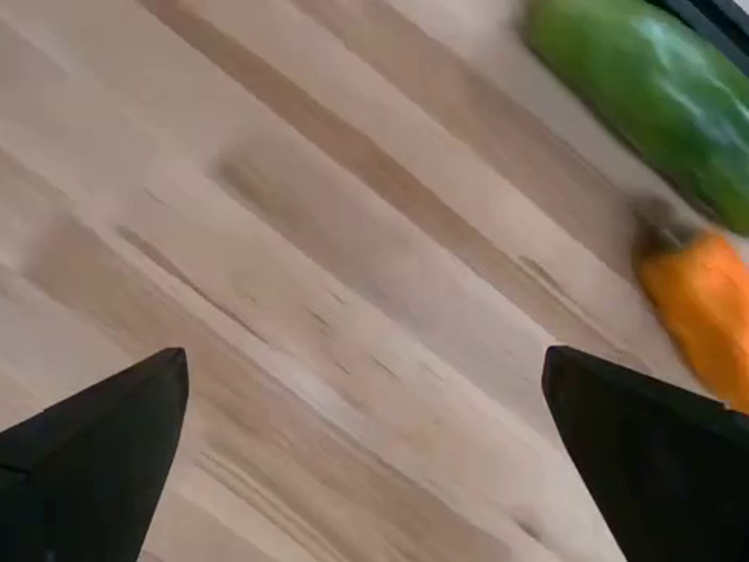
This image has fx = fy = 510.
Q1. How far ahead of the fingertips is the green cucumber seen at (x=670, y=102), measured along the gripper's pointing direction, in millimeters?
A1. 125 mm

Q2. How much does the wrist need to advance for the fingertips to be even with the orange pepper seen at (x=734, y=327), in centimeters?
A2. 10.8 cm

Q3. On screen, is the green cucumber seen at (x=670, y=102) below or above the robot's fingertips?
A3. above

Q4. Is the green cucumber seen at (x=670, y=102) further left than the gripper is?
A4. nope

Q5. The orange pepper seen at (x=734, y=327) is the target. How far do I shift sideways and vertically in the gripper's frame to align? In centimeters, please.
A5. 17.1 cm to the right, 4.3 cm down

